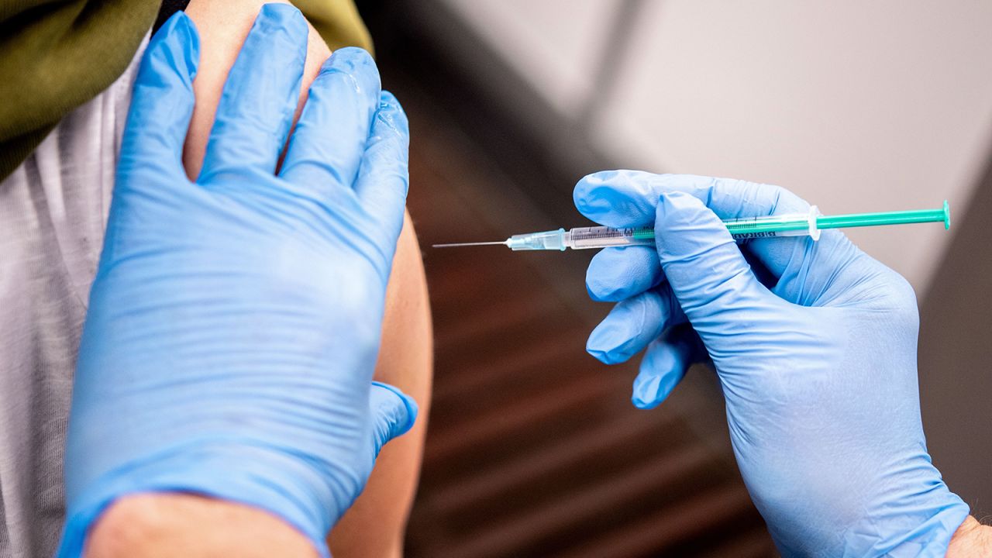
1. In the real world, how wide is the blue nitrile glove @ (780, 359) in centimeters?
approx. 9.5 centimetres
2. How long does the syringe @ (735, 229) measure from end to end in centimeters?
approx. 17.4 centimetres
